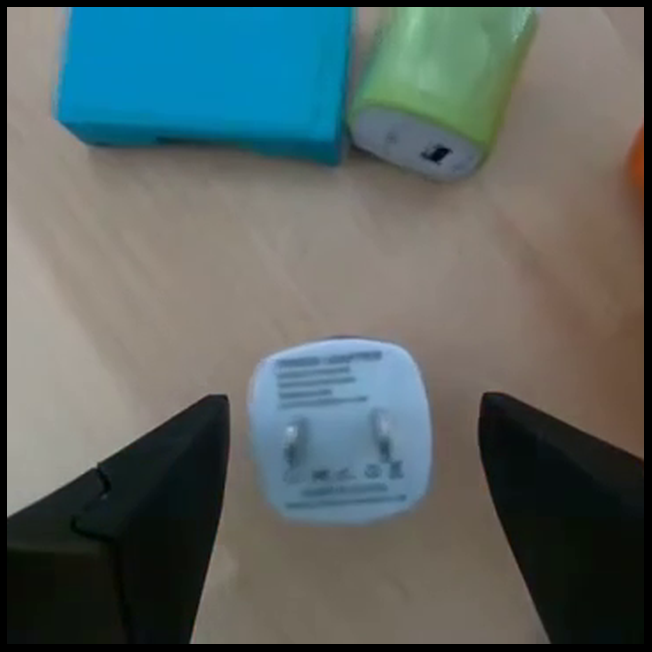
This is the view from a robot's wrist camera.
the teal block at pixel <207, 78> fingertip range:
0.078 m.
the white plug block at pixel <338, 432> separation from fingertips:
0.016 m.
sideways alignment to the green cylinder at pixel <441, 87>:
Right by 0.014 m.
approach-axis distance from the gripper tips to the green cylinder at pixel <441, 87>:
0.017 m.
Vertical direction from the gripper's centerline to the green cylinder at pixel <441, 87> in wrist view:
Up.
